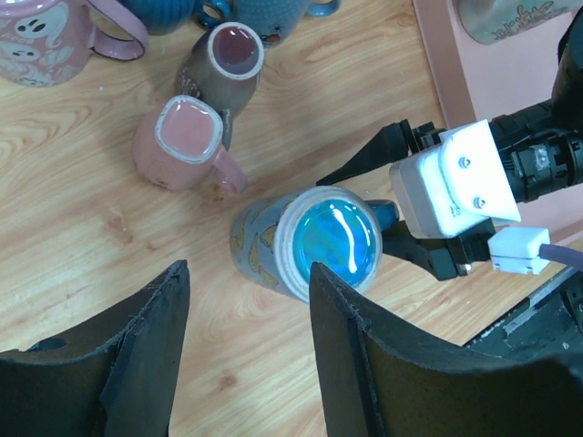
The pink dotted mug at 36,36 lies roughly 203 mm from the fingertips.
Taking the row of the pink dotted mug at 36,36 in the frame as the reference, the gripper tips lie below it.
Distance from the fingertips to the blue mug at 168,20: 251 mm.
